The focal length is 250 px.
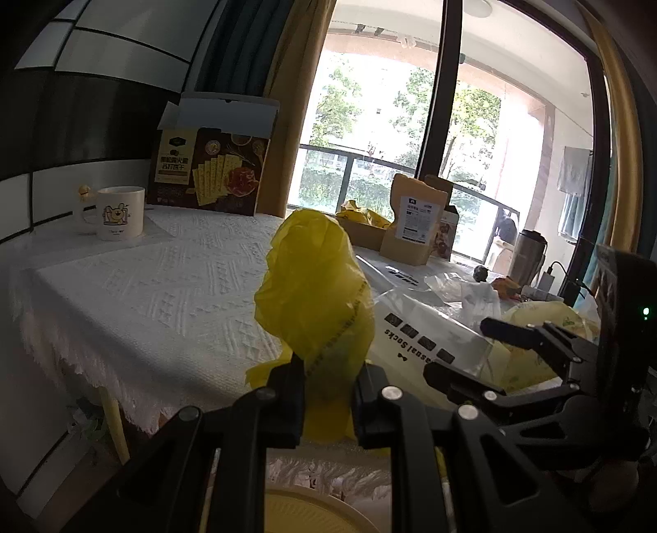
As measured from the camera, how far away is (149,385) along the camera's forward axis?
0.159 metres

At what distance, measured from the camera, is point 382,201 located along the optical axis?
7.337 ft

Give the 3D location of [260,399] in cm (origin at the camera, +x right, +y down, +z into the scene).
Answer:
(-2.1, 3.9, 7.4)

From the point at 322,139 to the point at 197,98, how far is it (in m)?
1.866

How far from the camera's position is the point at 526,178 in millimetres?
1735

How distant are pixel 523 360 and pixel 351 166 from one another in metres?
2.296

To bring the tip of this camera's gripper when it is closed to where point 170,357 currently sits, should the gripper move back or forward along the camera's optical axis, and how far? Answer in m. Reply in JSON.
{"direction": "forward", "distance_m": 0.031}

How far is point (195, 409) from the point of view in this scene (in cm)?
6.7

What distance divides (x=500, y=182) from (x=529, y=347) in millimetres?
2624

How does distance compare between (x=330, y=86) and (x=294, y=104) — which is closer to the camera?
(x=294, y=104)

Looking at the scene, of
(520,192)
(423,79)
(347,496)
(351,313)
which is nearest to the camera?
(351,313)

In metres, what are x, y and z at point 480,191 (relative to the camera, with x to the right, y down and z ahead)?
(1.544, -0.881, 2.040)

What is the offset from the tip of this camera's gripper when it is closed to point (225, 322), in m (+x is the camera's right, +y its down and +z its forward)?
(-0.093, 0.005, 0.093)

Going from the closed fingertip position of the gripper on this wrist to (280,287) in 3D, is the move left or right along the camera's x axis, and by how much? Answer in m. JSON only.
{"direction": "left", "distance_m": 0.018}

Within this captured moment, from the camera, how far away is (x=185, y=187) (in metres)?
0.574

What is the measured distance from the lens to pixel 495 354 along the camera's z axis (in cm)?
18.6

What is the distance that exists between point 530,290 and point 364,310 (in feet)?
2.097

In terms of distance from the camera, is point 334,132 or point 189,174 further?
point 334,132

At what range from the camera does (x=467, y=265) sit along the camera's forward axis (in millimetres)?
678

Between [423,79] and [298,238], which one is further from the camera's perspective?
[423,79]

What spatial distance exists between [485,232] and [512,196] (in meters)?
0.517

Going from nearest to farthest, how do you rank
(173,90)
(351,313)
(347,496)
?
(351,313)
(347,496)
(173,90)

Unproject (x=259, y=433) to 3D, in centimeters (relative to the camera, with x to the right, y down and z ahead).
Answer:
(-1.9, 4.4, 6.2)

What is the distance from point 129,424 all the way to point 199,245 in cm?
29.5

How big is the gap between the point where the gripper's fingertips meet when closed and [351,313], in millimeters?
46

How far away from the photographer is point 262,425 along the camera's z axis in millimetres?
66

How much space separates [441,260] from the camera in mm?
624
